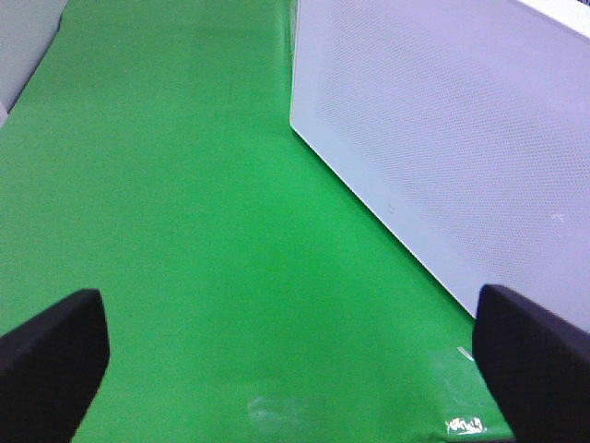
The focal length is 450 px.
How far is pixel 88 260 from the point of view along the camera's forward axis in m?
0.417

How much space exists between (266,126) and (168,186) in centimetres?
14.2

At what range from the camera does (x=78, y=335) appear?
105mm

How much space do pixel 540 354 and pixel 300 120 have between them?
43.7 centimetres

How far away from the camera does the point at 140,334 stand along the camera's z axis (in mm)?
375

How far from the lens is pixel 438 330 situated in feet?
1.280

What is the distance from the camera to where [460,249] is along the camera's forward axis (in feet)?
1.226

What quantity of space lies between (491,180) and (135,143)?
1.239ft

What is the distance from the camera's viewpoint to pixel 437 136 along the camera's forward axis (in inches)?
13.49

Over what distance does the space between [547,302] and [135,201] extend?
14.64 inches

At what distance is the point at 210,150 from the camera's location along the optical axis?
51.6 cm

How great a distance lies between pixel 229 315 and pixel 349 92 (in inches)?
8.82

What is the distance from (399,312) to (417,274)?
0.045 m

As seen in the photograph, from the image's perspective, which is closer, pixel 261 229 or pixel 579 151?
pixel 579 151

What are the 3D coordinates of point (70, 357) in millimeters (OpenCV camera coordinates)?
(-49, 34, 101)

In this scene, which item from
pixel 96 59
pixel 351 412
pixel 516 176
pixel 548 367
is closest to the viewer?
pixel 548 367

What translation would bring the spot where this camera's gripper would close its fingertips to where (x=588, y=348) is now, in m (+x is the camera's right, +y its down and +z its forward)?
(0.056, -0.004, -0.034)

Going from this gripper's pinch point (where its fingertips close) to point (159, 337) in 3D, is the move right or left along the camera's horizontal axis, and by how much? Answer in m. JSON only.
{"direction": "left", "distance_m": 0.109}

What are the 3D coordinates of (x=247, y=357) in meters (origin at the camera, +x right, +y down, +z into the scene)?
(-0.037, 0.125, 0.367)

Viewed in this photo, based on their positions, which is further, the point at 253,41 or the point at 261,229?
the point at 253,41

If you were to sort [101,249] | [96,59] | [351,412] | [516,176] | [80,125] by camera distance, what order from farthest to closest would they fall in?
[96,59] > [80,125] > [101,249] > [351,412] > [516,176]

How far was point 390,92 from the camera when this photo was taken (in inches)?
14.47

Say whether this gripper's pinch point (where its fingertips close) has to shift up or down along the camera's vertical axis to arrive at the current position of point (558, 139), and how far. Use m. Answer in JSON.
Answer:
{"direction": "up", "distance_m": 0.067}

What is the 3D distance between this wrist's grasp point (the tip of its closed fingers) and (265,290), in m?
0.291

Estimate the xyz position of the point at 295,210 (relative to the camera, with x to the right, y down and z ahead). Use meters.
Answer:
(0.002, 0.010, 0.465)

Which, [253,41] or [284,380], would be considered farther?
[253,41]

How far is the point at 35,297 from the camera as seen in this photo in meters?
0.392
